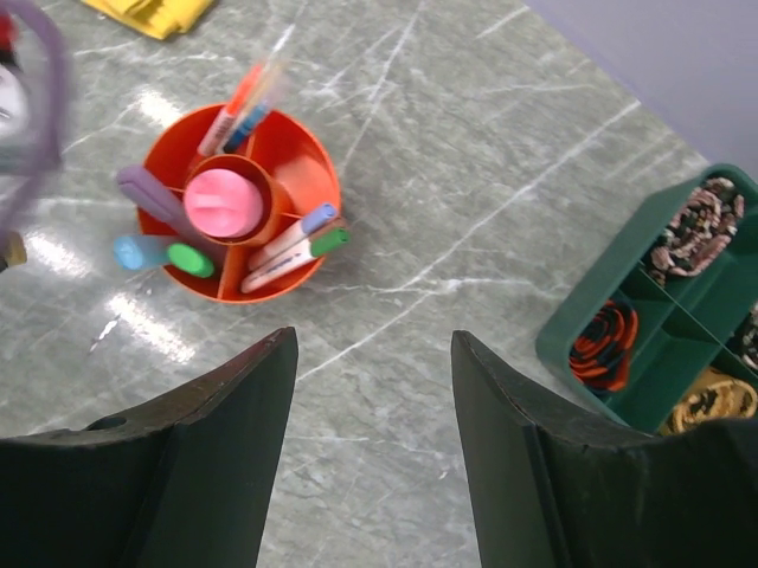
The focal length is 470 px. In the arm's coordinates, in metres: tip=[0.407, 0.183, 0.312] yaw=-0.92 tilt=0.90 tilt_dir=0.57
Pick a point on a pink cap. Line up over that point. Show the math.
Pink cap: at (222, 201)
Spot straight below the gripper: (354, 308)
Error right in the image ≈ -0.082 m
Error up in the image ≈ 0.069 m
Image right, in the arm's axes = (cos(yaw), sin(yaw)) = (cos(-0.92), sin(-0.92)) = (0.606, -0.796)
Image up, in the arm's axes = (-sin(yaw), cos(yaw)) = (0.796, 0.606)
Move = error right * image right + error up * image up = -0.082 * (0.606, -0.796) + 0.069 * (0.796, 0.606) = (0.005, 0.107) m
Goal = tip + move = (0.407, 0.183) + (0.005, 0.107) = (0.412, 0.290) m
Length of the move = sqrt(0.005^2 + 0.107^2) = 0.107 m
Lined up before moving (within 0.02 m)? 0.107 >= 0.02, so no
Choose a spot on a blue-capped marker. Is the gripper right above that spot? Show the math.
Blue-capped marker: at (325, 213)
Spot straight below the gripper: (354, 308)
Error right in the image ≈ -0.022 m
Error up in the image ≈ 0.070 m
Image right, in the arm's axes = (cos(yaw), sin(yaw)) = (cos(-0.92), sin(-0.92)) = (0.606, -0.796)
Image up, in the arm's axes = (-sin(yaw), cos(yaw)) = (0.796, 0.606)
Move = error right * image right + error up * image up = -0.022 * (0.606, -0.796) + 0.070 * (0.796, 0.606) = (0.042, 0.060) m
Goal = tip + move = (0.407, 0.183) + (0.042, 0.060) = (0.449, 0.243) m
Length of the move = sqrt(0.042^2 + 0.060^2) = 0.073 m
Lined up (within 0.02 m)? 0.073 >= 0.02, so no
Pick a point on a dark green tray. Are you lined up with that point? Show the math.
Dark green tray: at (688, 320)
Spot straight below the gripper: (354, 308)
Error right in the image ≈ 0.302 m
Error up in the image ≈ -0.008 m
Image right, in the arm's axes = (cos(yaw), sin(yaw)) = (cos(-0.92), sin(-0.92)) = (0.606, -0.796)
Image up, in the arm's axes = (-sin(yaw), cos(yaw)) = (0.796, 0.606)
Move = error right * image right + error up * image up = 0.302 * (0.606, -0.796) + (-0.008) * (0.796, 0.606) = (0.177, -0.245) m
Goal = tip + move = (0.407, 0.183) + (0.177, -0.245) = (0.584, -0.062) m
Length of the move = sqrt(0.177^2 + (-0.245)^2) = 0.302 m
Lined up (within 0.02 m)? 0.302 >= 0.02, so no
